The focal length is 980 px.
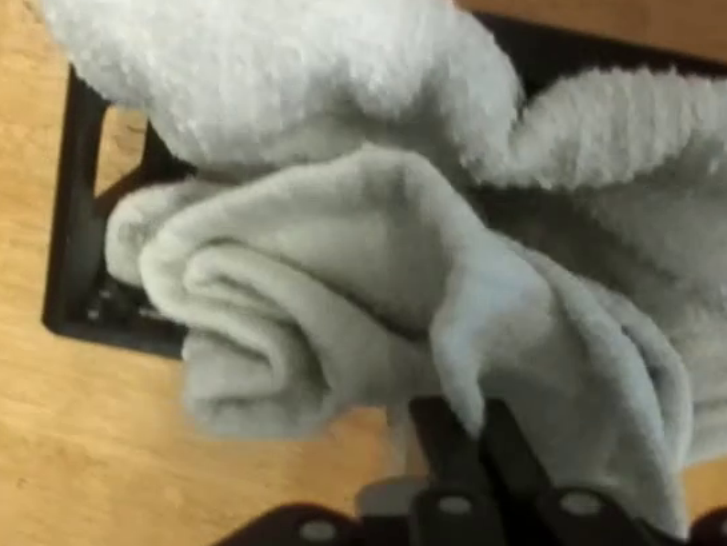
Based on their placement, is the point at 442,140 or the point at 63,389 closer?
the point at 442,140

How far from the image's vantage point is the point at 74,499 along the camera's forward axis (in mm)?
351

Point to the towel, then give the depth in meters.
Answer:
(394, 224), 0.178 meters

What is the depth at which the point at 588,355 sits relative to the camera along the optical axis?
167 mm

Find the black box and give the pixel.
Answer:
[540, 55]

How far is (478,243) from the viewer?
16.7 cm

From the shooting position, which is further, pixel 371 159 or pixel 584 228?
pixel 584 228

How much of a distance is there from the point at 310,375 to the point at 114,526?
0.664 feet

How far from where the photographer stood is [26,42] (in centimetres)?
31.3

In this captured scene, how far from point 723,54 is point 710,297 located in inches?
6.38

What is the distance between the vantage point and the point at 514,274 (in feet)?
0.545

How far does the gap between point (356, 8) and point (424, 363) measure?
0.062m

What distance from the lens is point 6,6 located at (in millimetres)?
311

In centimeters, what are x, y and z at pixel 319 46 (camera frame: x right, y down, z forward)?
(-0.7, -3.7, 16.3)

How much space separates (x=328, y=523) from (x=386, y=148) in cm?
8.5

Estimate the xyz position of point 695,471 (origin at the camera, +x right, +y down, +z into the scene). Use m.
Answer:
(0.119, 0.072, 0.360)

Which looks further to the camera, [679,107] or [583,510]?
[679,107]

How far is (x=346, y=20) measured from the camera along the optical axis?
6.36 inches

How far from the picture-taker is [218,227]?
0.182m
